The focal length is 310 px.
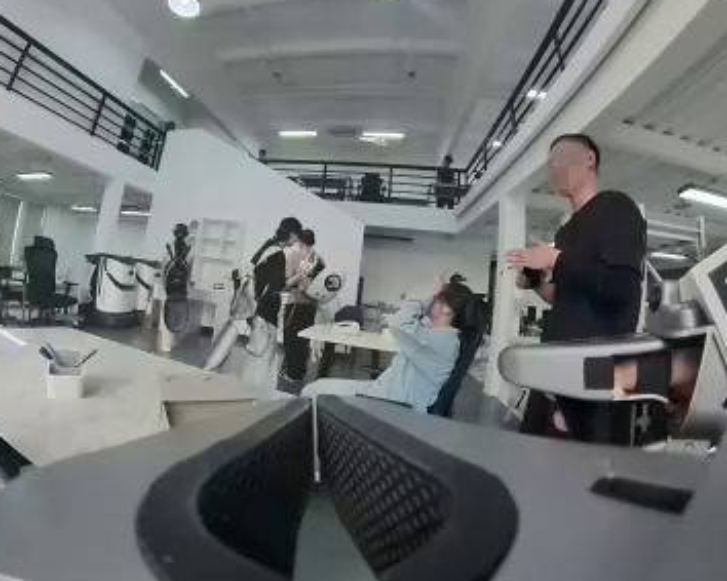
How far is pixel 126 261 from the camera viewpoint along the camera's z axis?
358.0cm

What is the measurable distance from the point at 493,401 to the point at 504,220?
2124 millimetres

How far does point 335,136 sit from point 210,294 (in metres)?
5.840

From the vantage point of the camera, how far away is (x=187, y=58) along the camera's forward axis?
175.69 inches

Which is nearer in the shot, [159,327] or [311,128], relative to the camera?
[159,327]

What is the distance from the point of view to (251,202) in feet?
14.422

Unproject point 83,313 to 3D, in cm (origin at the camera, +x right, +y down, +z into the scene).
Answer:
(-380.7, 47.2, 324.8)

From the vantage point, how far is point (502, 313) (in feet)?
11.285

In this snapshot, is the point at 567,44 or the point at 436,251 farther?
the point at 436,251

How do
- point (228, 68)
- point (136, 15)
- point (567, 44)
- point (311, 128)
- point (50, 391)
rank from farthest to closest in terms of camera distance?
1. point (311, 128)
2. point (228, 68)
3. point (136, 15)
4. point (567, 44)
5. point (50, 391)

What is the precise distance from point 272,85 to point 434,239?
5.107m

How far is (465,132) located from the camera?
6.901m

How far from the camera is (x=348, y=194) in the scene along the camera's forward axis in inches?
230.44

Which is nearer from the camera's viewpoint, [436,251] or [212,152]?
[212,152]

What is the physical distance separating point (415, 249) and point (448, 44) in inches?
152.21

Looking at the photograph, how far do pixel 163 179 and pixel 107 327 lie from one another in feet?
8.958

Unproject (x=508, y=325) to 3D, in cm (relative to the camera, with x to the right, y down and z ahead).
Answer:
(160.5, 41.1, 341.4)

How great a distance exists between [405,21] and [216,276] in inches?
211.99

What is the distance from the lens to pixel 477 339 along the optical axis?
152.6 cm

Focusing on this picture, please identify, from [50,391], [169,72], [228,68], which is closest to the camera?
[50,391]

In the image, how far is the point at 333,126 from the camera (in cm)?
742.6

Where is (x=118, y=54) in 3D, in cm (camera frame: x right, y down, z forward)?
(-388.3, -376.3, 308.0)

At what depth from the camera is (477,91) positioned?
5.301m
